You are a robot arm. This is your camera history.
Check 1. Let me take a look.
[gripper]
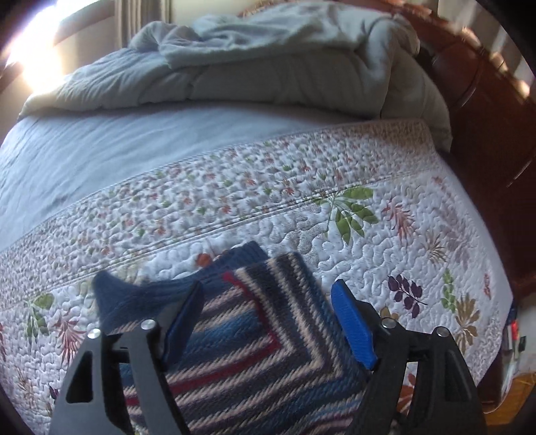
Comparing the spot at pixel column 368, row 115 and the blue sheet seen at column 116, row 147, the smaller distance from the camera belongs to the blue sheet seen at column 116, row 147.
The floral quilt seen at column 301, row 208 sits 31 centimetres from the camera.
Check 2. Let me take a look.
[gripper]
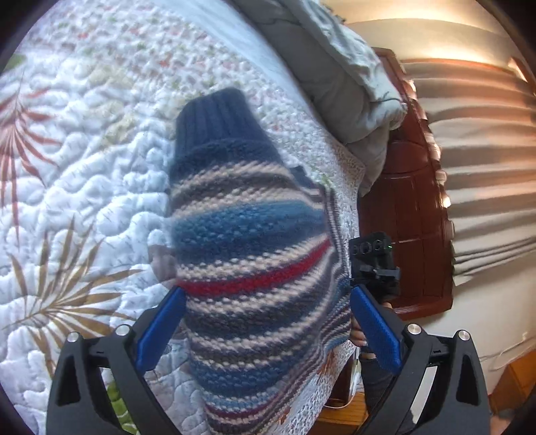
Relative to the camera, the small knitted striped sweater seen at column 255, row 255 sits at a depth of 10 centimetres.
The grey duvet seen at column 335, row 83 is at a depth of 47 centimetres.
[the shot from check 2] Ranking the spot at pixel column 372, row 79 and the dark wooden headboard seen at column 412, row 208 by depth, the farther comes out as the dark wooden headboard seen at column 412, row 208.
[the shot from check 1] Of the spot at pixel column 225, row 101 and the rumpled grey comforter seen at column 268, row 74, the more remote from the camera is the spot at pixel column 225, row 101.
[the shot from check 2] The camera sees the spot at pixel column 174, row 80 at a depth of 15 centimetres.
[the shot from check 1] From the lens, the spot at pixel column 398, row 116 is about 42 centimetres away.
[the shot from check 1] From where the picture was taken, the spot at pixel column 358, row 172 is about 36 centimetres away.
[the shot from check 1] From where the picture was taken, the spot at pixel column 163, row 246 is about 26 centimetres away.
